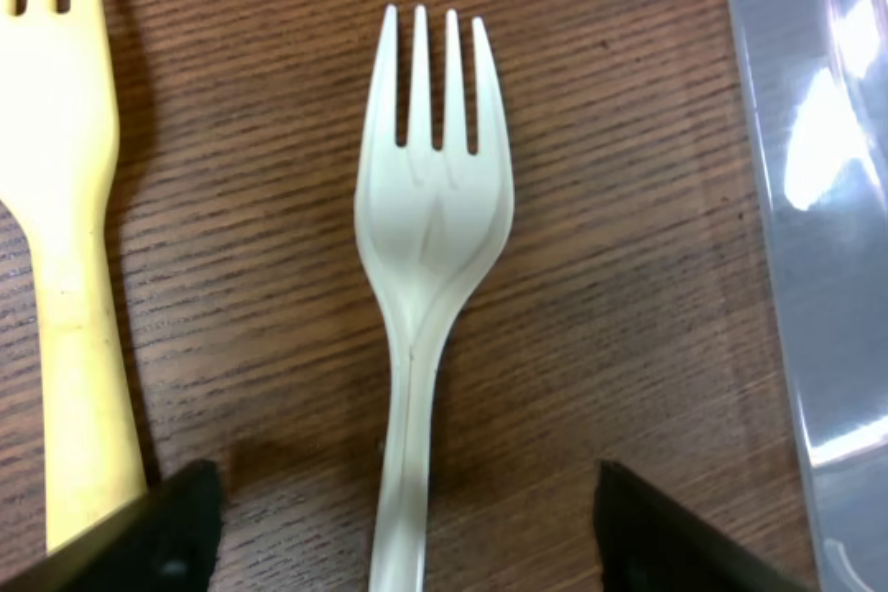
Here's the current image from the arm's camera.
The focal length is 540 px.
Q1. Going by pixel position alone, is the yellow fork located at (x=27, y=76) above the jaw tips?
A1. Yes.

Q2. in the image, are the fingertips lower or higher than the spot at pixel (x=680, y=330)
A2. Lower.

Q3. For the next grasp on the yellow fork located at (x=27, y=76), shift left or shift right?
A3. Left.

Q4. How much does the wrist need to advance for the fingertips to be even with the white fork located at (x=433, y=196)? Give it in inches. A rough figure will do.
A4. Approximately 1in.

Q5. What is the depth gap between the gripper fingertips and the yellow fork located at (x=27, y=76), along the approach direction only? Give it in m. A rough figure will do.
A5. Approximately 0.02m.

